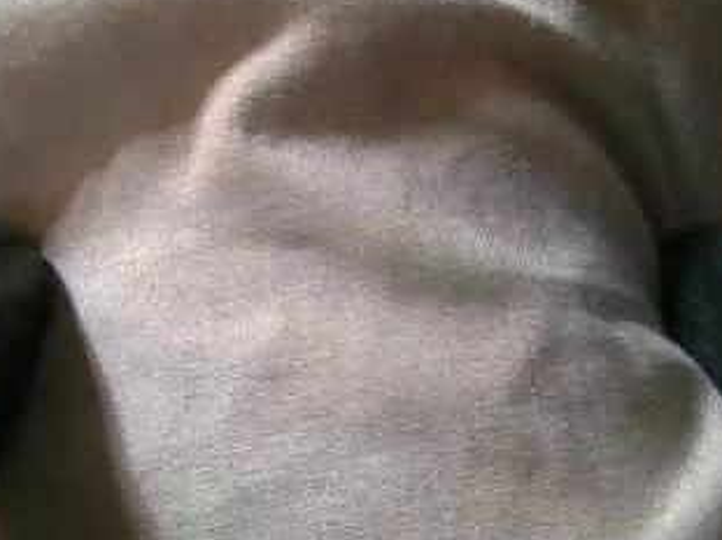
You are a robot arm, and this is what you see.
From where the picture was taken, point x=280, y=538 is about 3.1in away.
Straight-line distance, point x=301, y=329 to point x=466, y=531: 0.9in.
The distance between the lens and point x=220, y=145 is 3.5in.
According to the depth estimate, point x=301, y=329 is 3.3in from the camera.
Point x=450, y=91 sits 3.5in from the camera.
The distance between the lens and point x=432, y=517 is 3.1in.
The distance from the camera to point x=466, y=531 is 3.1in.
